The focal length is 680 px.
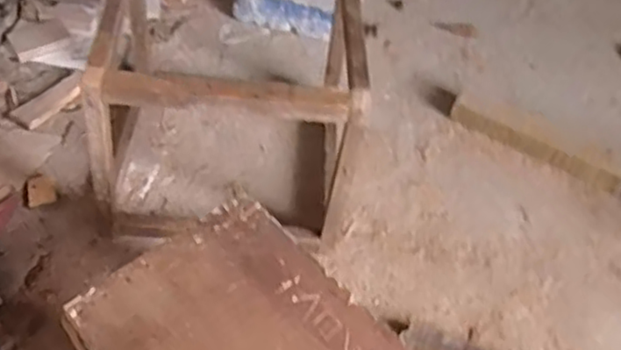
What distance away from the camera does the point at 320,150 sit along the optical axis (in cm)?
103.5

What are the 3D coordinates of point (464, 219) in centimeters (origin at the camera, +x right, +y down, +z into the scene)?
(21.6, 6.6, 100.7)

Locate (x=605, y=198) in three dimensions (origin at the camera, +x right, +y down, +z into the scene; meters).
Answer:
(0.421, 0.037, 1.050)

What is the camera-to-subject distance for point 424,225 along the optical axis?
3.244ft

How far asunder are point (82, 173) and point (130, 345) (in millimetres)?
477

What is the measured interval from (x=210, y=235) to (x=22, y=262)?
1.211 ft

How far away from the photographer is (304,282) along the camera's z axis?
0.651 metres

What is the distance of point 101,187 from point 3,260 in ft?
0.611

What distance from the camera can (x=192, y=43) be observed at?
47.75 inches

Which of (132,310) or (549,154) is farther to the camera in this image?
(549,154)

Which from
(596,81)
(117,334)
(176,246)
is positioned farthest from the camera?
(596,81)

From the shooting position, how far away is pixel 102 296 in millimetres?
612

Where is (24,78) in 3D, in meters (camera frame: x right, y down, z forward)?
(-0.478, -0.162, 1.108)

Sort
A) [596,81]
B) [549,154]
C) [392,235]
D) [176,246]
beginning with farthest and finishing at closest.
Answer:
1. [596,81]
2. [549,154]
3. [392,235]
4. [176,246]

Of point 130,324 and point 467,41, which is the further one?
point 467,41

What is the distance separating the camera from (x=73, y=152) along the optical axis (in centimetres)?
101.6

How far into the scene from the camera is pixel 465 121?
112.5 cm

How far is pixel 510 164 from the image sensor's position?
1.081 meters

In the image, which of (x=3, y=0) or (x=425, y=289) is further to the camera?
(x=3, y=0)

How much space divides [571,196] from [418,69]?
337 mm

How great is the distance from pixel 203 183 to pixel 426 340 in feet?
1.262

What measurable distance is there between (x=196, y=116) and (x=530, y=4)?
69.8 centimetres

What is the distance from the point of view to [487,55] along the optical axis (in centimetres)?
124.1
